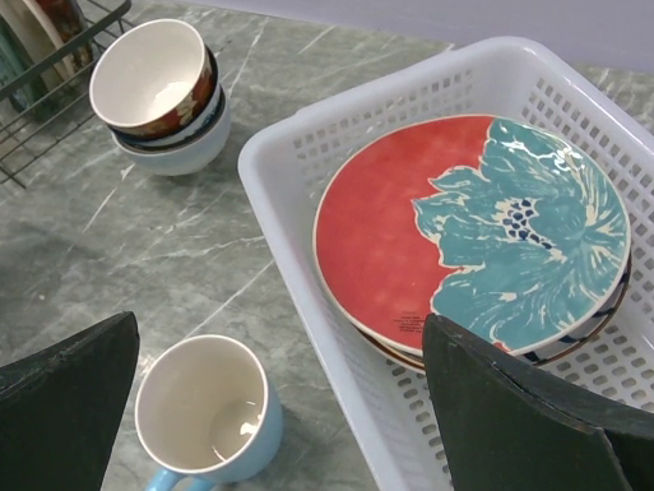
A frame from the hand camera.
Could you tell me the width of the bowl at (153, 80) (centimeters)?
11.5 centimetres

how far is the light blue mug at (207, 403) from the white plastic bin at (638, 362) in real life
Use centimeters.
31.3 centimetres

Camera-to-white plastic bin at (638, 362) range (centimeters)?
35.8 centimetres

